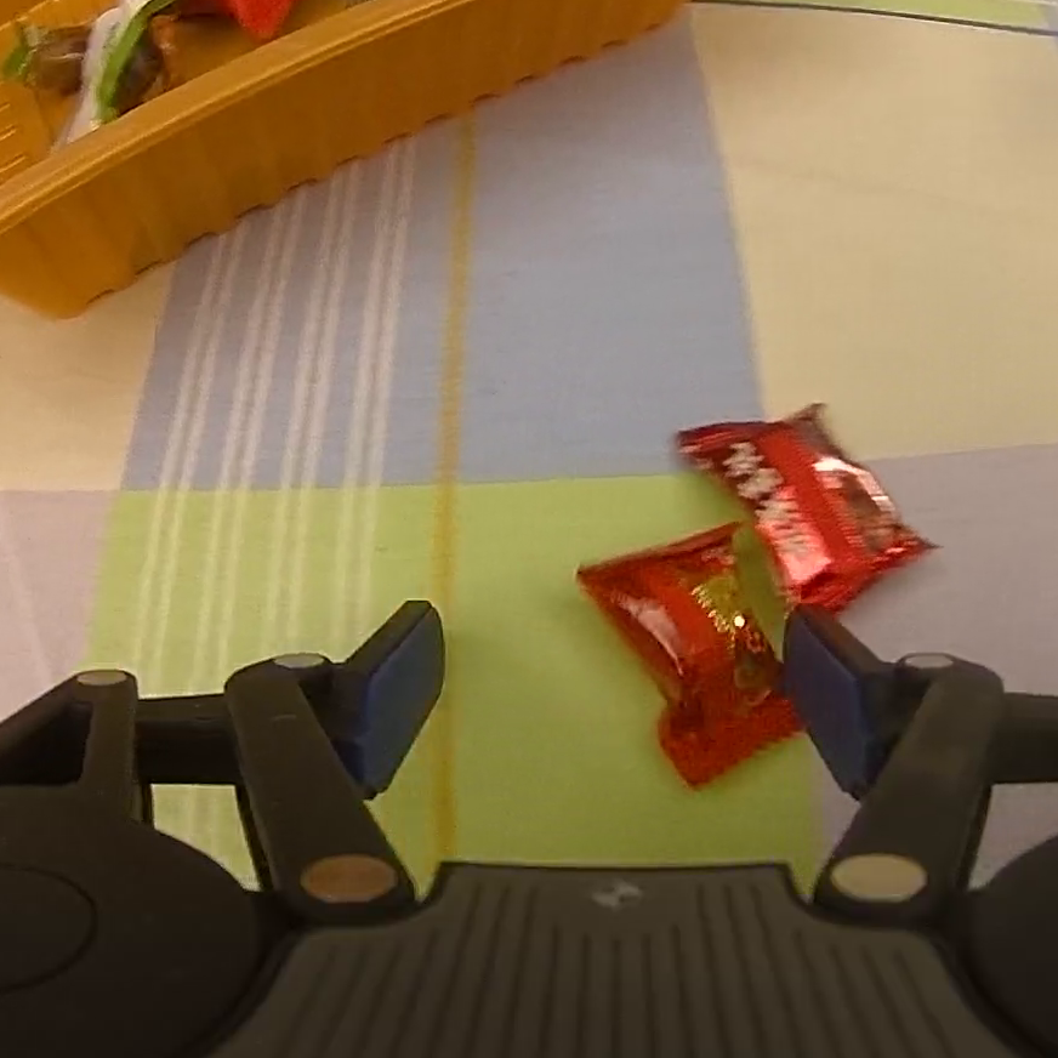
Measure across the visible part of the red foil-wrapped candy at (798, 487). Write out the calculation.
Actual size ≈ 4.3 cm
Edge pixels: (750, 422), (869, 584)
Apparent size = √((869 - 750)² + (584 - 422)²) = 201 px
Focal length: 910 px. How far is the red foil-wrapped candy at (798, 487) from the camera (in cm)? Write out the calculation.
Depth = focal length · actual size / apparent size = 910 · 4.3 / 201 = 19.5 cm
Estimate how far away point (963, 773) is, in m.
0.074
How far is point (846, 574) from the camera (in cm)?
17.5
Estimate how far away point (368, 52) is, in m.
0.191
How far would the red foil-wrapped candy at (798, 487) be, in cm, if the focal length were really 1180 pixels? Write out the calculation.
Depth = focal length · actual size / apparent size = 1180 · 4.3 / 201 = 25.2 cm
